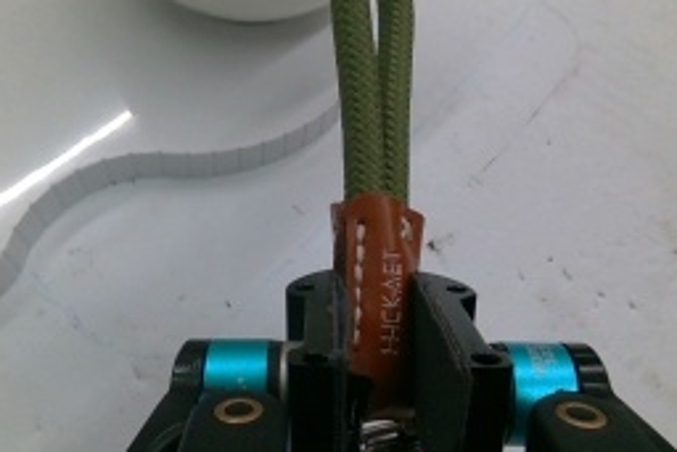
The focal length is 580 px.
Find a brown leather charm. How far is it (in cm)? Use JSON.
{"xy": [379, 226], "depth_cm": 10.2}
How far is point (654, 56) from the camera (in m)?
0.303
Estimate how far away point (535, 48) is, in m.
0.292
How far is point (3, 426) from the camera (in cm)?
18.7
